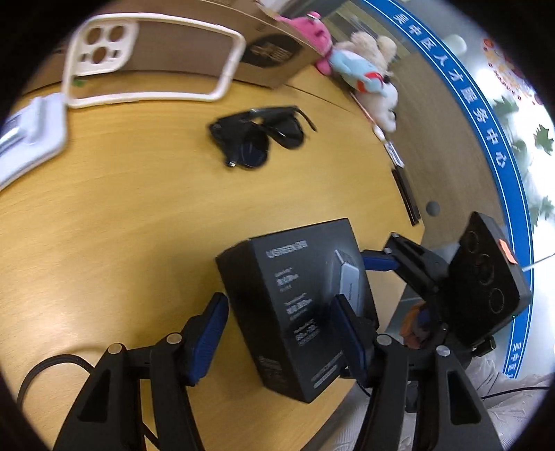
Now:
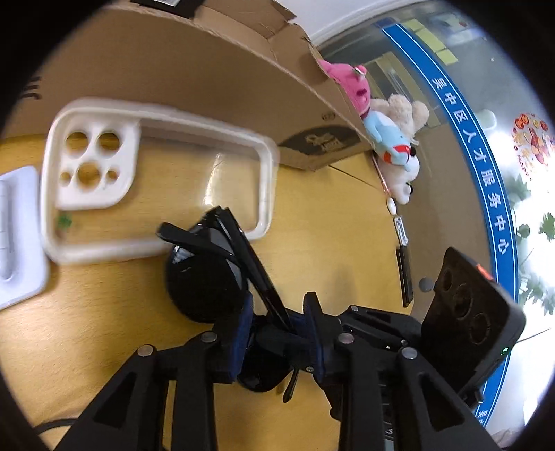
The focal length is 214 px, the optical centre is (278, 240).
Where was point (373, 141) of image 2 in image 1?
[344, 74]
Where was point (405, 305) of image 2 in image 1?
[413, 224]
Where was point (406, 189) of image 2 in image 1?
[389, 116]
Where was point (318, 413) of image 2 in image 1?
hidden
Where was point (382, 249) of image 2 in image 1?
[373, 164]
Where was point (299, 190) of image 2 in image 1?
[266, 101]
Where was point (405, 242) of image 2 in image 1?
[400, 164]
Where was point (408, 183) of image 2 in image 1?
[390, 110]
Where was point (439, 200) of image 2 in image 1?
[426, 123]
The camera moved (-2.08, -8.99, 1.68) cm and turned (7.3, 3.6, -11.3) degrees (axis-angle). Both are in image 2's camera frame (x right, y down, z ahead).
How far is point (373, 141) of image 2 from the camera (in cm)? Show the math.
Match in image 1: (344, 74)
Lens distortion: too large to triangulate
Depth by eye: about 46.8 cm
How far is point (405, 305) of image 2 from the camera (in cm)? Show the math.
Match in image 1: (413, 224)
Lens distortion: too large to triangulate
Depth by eye: about 49.2 cm
